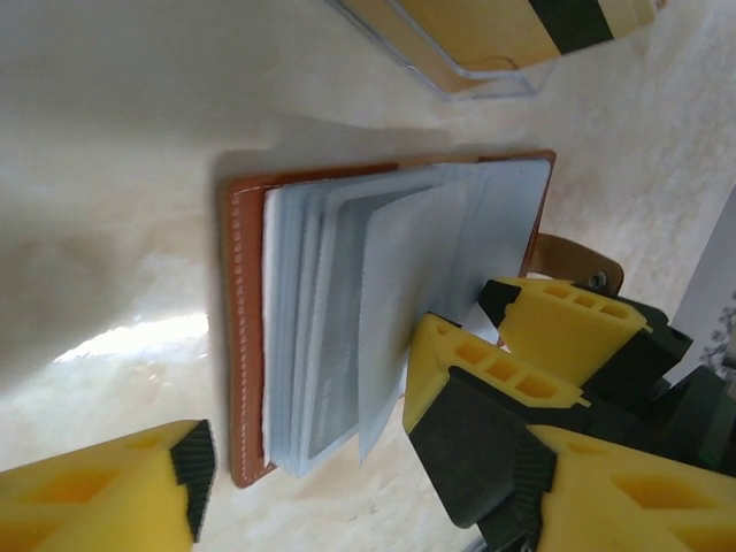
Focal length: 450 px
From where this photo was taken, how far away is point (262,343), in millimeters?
Around 128mm.
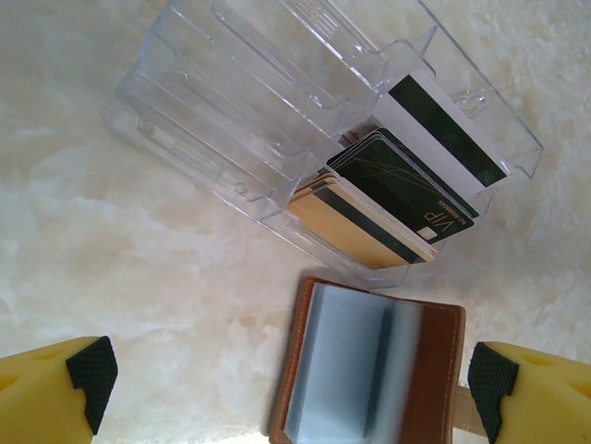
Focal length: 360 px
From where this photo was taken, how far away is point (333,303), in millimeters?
Around 236mm.
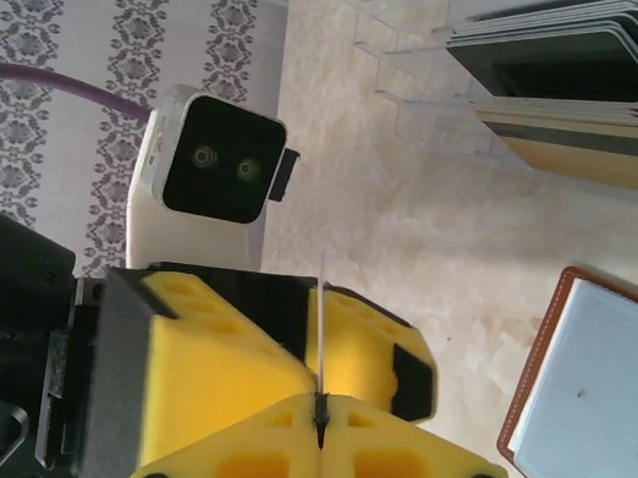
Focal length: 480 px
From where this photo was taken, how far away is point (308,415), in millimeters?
Around 81mm.
